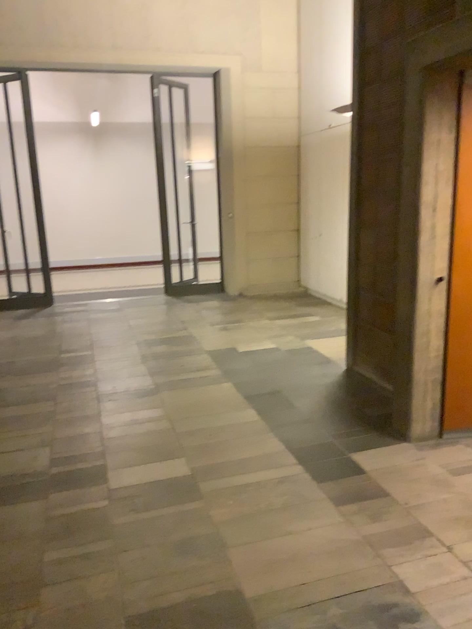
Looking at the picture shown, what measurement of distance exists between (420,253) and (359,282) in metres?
1.20

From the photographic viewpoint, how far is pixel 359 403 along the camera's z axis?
3729 mm

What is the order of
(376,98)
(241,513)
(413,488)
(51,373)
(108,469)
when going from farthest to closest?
(51,373) > (376,98) > (108,469) > (413,488) > (241,513)

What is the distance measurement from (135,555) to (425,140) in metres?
2.50

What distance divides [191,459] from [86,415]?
1.02 metres

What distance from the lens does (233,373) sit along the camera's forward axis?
4375mm

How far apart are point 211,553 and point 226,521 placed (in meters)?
0.23

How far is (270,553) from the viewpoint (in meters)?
2.21

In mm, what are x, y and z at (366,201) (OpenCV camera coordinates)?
(983, -795, 3910)

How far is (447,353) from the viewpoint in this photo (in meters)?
3.14

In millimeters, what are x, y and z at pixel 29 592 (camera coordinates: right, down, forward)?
(-799, 1108, 2031)

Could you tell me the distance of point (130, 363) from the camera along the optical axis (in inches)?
183

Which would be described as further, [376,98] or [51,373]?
[51,373]

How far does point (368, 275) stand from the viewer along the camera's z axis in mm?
4023

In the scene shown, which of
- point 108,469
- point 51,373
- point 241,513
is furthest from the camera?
point 51,373

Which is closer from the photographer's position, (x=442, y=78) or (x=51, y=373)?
(x=442, y=78)

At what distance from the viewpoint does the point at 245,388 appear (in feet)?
13.3

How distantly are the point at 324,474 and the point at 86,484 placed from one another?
1.27 meters

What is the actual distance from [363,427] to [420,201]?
4.77 ft

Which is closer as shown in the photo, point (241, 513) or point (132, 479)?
point (241, 513)

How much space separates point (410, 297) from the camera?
117 inches

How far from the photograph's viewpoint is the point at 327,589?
6.56 feet

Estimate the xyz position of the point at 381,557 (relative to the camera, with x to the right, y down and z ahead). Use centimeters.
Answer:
(60, 103, 215)
